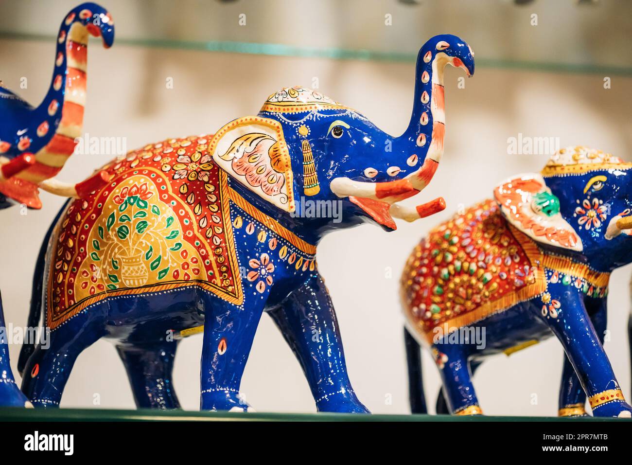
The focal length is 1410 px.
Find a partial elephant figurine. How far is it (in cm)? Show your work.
Location: (230, 240)
Edges: (25, 373), (473, 69)
Size in the image = sqrt((473 - 25)^2 + (373 - 69)^2) = 541 px
Real size: about 21.0 cm
Distance from the camera = focal length * real size / size in the image = 1410 * 21.0 / 541 = 54.7 cm
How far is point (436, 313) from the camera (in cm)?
62.1
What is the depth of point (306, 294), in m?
0.56
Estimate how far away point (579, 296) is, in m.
0.59
